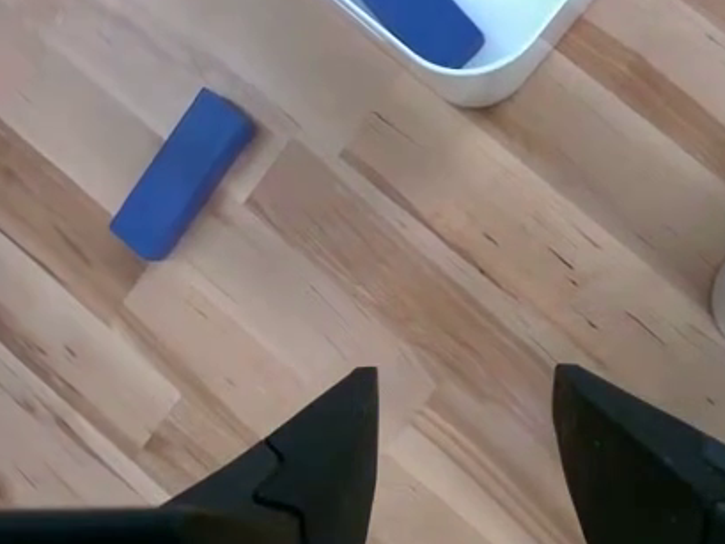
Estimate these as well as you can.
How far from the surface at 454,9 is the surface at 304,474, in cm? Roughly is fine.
About 20 cm.
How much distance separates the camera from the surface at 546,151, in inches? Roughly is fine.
The camera is 9 in from the surface at 546,151.
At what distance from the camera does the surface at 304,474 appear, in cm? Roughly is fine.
Roughly 7 cm from the viewpoint.
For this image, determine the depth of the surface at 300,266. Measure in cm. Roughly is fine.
Around 26 cm.
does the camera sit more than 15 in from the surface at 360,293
no
